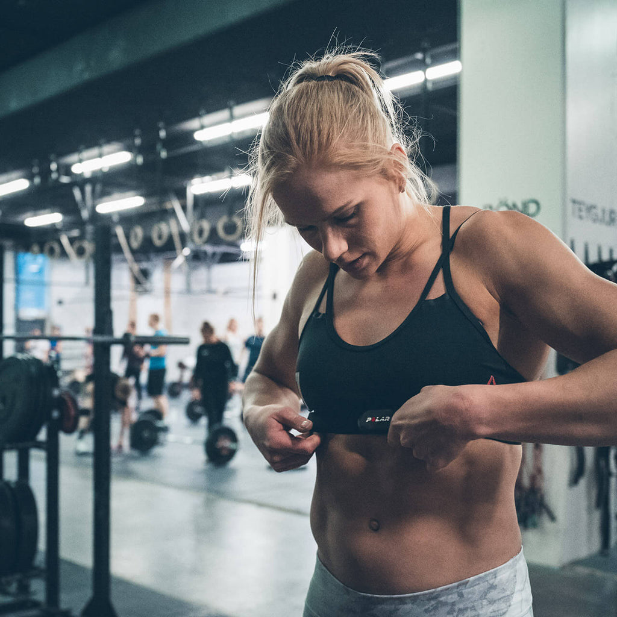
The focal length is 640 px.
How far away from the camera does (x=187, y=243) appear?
1130cm

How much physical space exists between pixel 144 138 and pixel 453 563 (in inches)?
288

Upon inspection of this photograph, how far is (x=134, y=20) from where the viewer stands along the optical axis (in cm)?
459

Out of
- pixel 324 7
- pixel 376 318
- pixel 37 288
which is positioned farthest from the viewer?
pixel 37 288

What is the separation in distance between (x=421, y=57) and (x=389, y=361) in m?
4.34

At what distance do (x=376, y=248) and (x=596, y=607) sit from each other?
8.07ft

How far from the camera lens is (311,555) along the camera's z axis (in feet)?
11.0

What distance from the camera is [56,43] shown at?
5180mm

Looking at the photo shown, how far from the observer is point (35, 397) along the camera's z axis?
2.54m

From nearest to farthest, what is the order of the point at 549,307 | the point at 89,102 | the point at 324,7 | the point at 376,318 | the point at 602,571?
the point at 549,307, the point at 376,318, the point at 602,571, the point at 324,7, the point at 89,102

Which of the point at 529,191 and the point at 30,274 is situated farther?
the point at 30,274

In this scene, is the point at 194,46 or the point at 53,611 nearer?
the point at 53,611

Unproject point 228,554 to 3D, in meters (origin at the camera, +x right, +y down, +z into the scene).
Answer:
(-0.42, 1.28, 3.33)

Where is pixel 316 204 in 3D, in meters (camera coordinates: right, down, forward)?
(0.01, -0.13, 0.78)

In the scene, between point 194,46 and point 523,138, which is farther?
point 194,46

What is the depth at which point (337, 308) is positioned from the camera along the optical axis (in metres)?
0.89

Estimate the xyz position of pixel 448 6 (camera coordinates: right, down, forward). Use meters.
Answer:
(0.82, -1.77, 3.76)

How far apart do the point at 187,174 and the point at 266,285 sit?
7.28ft

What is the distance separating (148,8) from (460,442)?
15.1 ft

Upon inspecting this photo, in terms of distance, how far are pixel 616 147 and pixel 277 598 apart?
9.17ft

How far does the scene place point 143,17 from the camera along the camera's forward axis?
4531mm

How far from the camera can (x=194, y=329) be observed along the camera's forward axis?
1530 centimetres

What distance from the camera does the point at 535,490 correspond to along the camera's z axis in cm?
311
